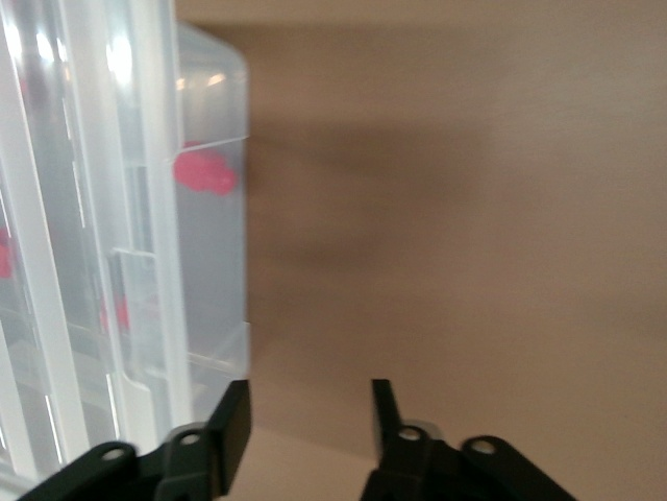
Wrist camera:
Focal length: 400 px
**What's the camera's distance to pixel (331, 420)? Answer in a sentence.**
From the lens, pixel (331, 420) is about 17.0 in away.

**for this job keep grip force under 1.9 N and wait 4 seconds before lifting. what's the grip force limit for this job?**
the grip force has to stay under 1.9 N.

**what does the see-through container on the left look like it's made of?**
clear plastic

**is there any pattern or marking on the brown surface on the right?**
it's mostly plain brown with some soft, darker shadowy patches.

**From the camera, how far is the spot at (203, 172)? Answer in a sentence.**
In camera coordinates, the spot at (203, 172) has a depth of 13.0 in.

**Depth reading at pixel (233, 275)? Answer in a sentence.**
From where the picture was taken, pixel (233, 275) is about 15.4 in away.

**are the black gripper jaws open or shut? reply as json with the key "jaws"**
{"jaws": "open"}

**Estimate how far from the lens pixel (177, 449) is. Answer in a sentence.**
Pixel (177, 449) appears at a camera distance of 4.3 in.

